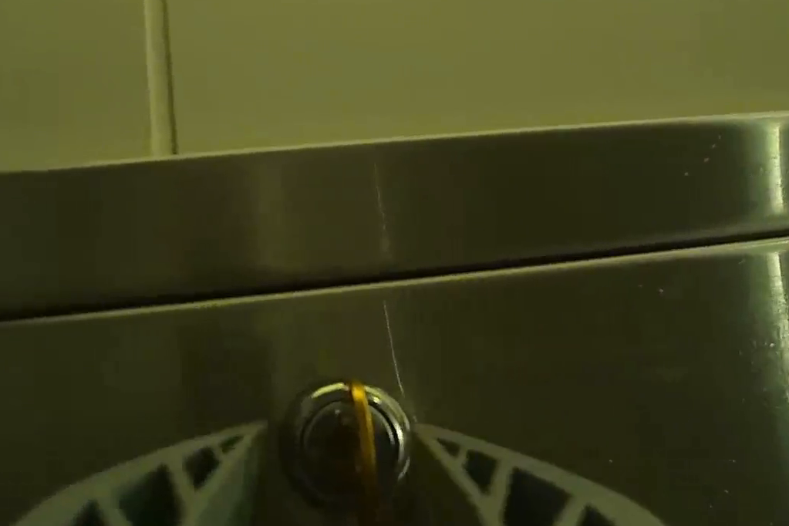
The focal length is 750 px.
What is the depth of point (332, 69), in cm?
14.4
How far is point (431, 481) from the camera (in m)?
0.115
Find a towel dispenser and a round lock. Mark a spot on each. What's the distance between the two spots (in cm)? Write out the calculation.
Towel dispenser: pixel (758, 435), depth ≈ 13.6 cm
Round lock: pixel (345, 439), depth ≈ 12.5 cm
Offset in the image plane ≈ 7.9 cm
Depth offset = 13.6 - 12.5 = 1.1 cm
Total distance = √(offset in the image plane² + depth offset²) = √(7.9² + 1.1²) = 8.0 cm
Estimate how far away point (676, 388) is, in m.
0.136
